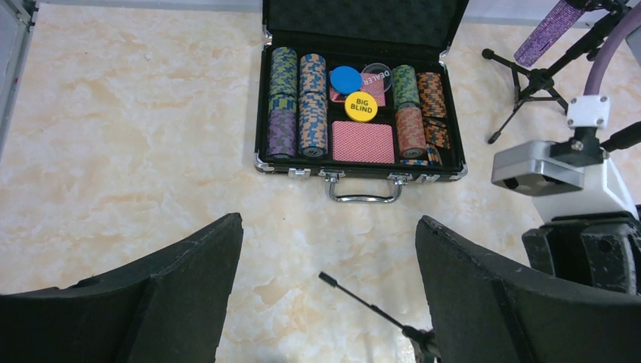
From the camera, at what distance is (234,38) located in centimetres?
53.5

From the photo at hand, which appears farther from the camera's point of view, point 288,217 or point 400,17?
point 400,17

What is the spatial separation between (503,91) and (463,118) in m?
0.11

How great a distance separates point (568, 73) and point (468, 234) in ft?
1.38

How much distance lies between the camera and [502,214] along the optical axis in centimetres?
49.2

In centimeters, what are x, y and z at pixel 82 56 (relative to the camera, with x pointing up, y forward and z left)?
(18.6, 47.8, 36.1)

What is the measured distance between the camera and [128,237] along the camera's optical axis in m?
0.40

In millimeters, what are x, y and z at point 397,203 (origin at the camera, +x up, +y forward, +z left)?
(-31, 471, -103)

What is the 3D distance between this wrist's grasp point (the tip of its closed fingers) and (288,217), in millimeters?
295

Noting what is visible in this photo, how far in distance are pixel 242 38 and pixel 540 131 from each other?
533mm

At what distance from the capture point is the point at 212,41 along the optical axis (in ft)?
1.72

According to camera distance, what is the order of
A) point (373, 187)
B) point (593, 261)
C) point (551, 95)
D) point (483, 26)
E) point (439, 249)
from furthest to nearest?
1. point (483, 26)
2. point (551, 95)
3. point (373, 187)
4. point (593, 261)
5. point (439, 249)

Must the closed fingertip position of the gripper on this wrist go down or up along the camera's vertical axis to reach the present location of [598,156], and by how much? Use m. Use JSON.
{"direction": "up", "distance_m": 0.034}

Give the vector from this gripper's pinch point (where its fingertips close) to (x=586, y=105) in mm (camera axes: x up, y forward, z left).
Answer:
(65, 44, -156)

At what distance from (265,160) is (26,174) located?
30.0 centimetres

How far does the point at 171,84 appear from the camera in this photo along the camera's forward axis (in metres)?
0.48

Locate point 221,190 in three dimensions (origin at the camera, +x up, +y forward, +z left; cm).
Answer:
(-1.2, 43.8, 13.9)

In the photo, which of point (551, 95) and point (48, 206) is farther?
point (551, 95)

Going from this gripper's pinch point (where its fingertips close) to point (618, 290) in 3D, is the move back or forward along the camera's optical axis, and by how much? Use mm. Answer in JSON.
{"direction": "forward", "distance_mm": 31}

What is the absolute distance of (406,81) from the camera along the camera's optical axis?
1.635 feet

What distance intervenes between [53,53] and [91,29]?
65 mm

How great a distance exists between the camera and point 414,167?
45.0 cm

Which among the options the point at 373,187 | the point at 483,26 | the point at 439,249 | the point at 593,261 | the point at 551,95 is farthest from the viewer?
the point at 483,26

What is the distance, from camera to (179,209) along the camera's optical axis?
1.376 feet

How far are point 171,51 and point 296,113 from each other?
0.758 feet

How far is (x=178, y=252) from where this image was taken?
9.8 centimetres

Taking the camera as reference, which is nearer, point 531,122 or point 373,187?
point 373,187
